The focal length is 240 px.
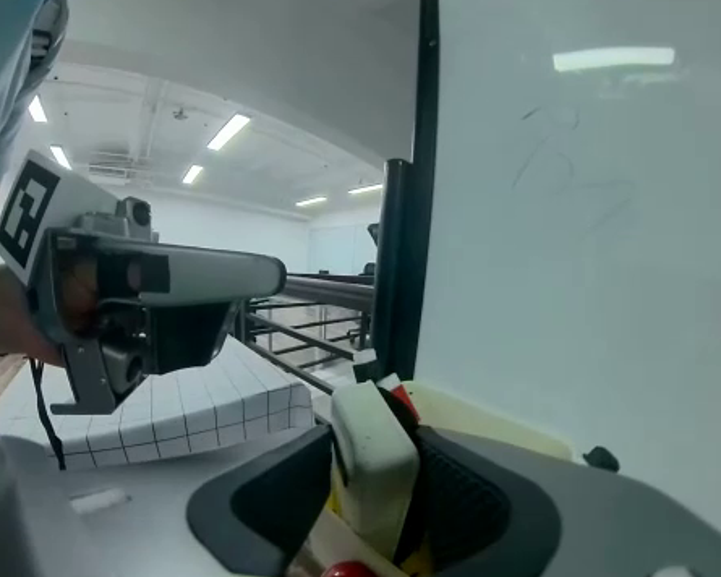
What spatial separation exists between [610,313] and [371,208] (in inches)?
200.52

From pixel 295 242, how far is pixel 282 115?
4125 mm

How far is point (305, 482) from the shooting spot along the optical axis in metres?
0.08

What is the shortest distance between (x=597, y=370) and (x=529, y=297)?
2.24 inches

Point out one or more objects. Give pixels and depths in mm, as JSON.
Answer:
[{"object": "eraser", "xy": [371, 456], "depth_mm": 85}]

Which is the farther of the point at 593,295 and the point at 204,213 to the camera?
the point at 204,213

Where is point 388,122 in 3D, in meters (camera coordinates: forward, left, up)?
(2.132, -0.236, 1.602)

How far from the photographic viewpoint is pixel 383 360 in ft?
0.59

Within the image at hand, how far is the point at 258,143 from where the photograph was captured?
3.49 m

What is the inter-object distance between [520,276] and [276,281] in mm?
140

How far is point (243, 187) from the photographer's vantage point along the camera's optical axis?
15.046 ft

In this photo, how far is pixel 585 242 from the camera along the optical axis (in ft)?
0.33

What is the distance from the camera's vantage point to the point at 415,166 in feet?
0.56

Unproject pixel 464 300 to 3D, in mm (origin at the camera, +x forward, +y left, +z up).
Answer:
(151, -68, -7)

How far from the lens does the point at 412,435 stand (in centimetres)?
9.3

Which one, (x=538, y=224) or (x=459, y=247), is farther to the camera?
(x=459, y=247)

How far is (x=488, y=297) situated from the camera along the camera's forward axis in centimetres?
14.0

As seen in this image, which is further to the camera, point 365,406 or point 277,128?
point 277,128
